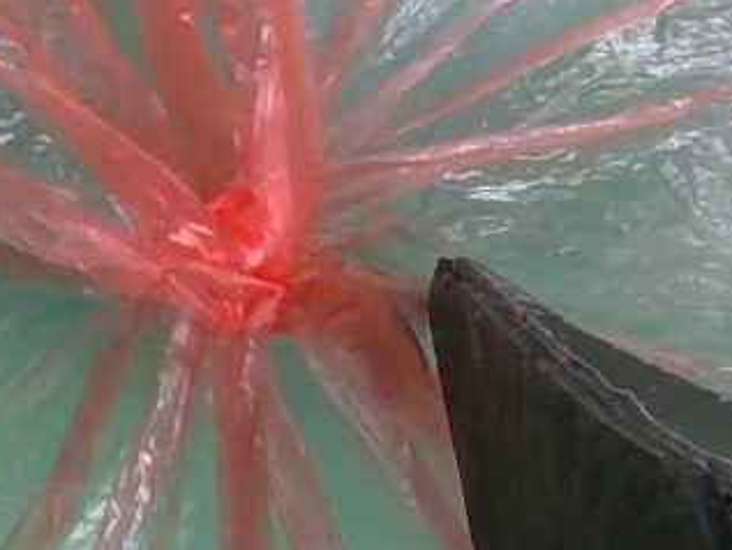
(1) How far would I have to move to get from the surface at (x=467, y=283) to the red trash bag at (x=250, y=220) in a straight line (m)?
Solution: roughly 0.036 metres
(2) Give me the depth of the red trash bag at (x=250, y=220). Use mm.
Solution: roughly 152 millimetres
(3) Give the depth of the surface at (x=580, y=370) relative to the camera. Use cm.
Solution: roughly 10.3 centimetres
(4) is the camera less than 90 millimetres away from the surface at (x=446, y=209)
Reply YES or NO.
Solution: NO
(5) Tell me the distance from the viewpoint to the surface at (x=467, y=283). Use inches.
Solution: roughly 5.4 inches
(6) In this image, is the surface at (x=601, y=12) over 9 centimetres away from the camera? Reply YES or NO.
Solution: YES
